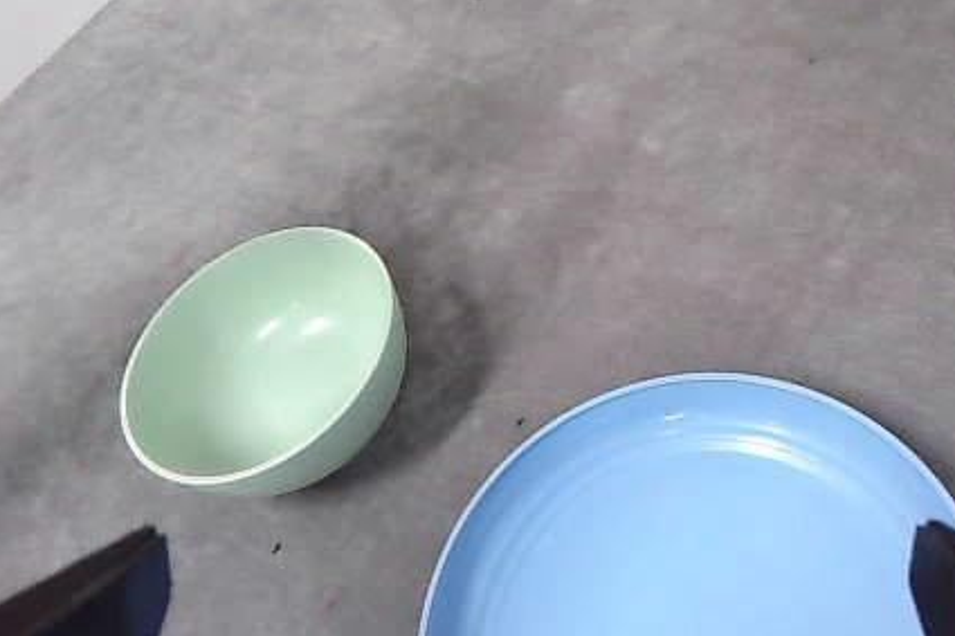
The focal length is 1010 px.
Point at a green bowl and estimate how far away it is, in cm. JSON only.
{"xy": [264, 371], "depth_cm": 51.5}
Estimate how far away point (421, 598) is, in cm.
41.4
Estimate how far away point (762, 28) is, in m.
0.540
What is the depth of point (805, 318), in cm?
43.0
